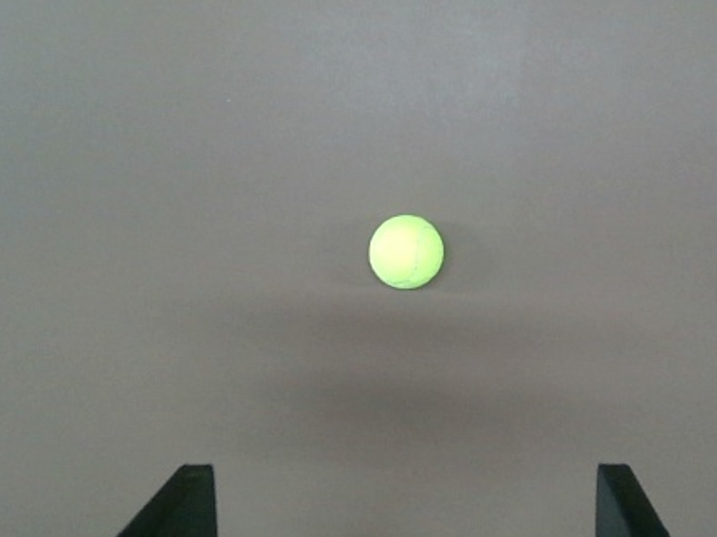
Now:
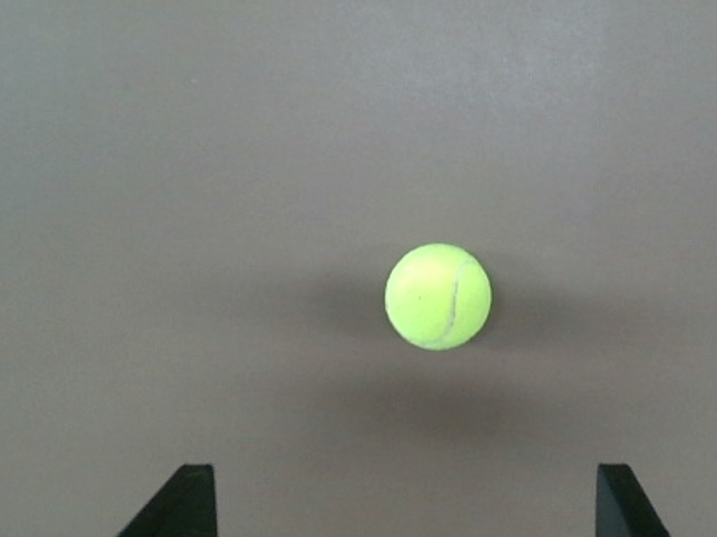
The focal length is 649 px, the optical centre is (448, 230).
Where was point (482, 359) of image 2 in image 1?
[439, 299]
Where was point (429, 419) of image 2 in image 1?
[401, 343]
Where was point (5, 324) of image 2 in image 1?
[89, 280]
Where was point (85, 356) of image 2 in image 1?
[149, 302]
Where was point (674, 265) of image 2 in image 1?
[572, 230]
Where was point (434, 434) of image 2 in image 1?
[405, 354]
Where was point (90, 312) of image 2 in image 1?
[153, 270]
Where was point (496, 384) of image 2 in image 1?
[449, 316]
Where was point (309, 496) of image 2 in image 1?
[315, 402]
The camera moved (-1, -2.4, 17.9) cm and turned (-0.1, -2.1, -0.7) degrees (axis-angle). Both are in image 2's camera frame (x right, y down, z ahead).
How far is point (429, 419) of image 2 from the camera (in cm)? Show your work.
Match in image 1: (401, 343)
Lens distortion: small
Without the rotation = (401, 343) rotated by (0.1, 2.1, 0.7) degrees = (424, 341)
Disparity in y = 341 - 419 = -78 px
Pixels from centre = 341 - 230 = 111 px
Depth = (focal length * move down - pixels from centre * move ahead) / disparity = (649 * (-2.4) - 111 * 17.9) / (-78) = (-1557.6 - 1986.9) / (-78) = -3544.5 / (-78) = 45.4 cm
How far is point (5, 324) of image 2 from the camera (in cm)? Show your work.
Match in image 1: (89, 280)
Lens distortion: small
Without the rotation = (89, 280) rotated by (0.1, 2.1, 0.7) degrees = (119, 274)
Disparity in x = 119 - 5 = 114 px
Pixels from centre = 119 - 448 = -329 px
Depth = (focal length * move right - pixels from centre * move ahead) / disparity = (649 * (-1) - (-329) * 17.9) / 114 = (-649 - (-5889.1)) / 114 = 5240.1 / 114 = 46.0 cm
